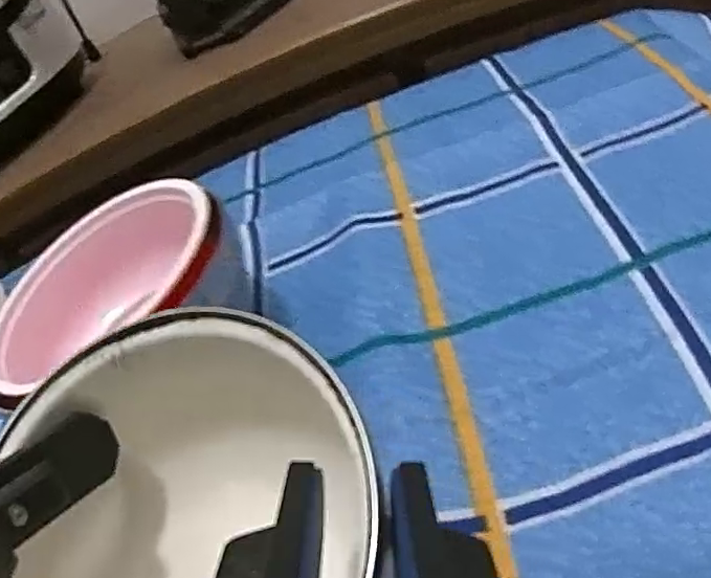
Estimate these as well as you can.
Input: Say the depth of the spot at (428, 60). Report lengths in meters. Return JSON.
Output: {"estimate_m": 0.410}
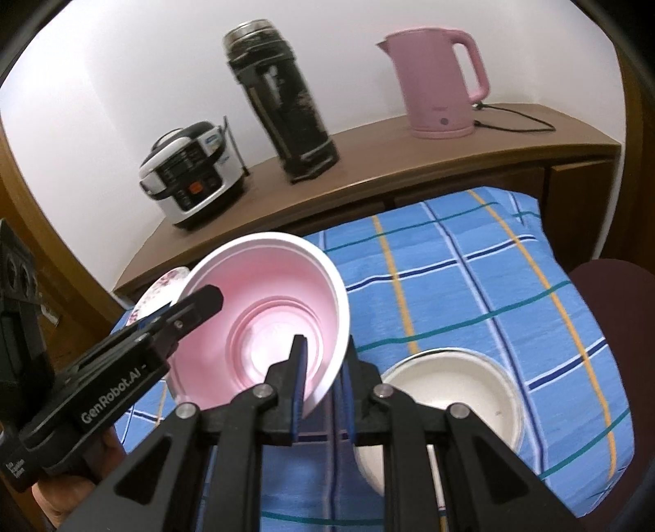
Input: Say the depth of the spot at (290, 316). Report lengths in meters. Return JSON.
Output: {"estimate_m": 0.173}
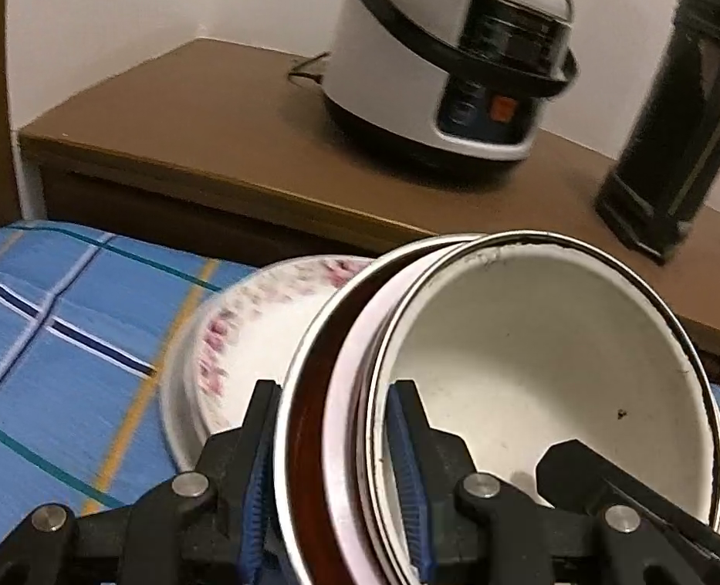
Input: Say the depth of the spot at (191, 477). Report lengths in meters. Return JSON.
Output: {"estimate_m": 0.078}
